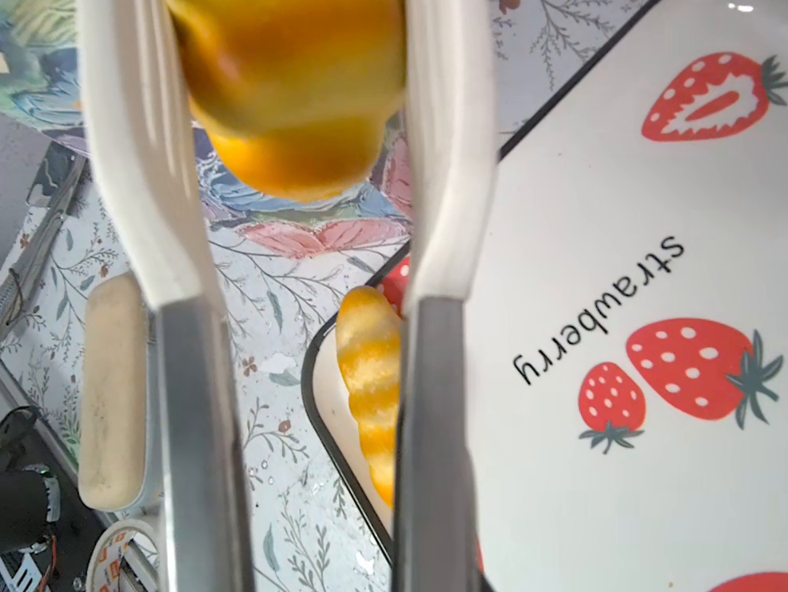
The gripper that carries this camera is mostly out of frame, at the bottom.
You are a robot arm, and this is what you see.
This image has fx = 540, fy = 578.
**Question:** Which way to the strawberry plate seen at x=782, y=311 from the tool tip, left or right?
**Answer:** It's right for the strawberry plate seen at x=782, y=311.

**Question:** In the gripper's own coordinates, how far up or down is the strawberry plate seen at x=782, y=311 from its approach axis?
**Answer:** You'd move 47 millimetres down.

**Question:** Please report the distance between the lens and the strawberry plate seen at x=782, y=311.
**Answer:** 259 millimetres or so.

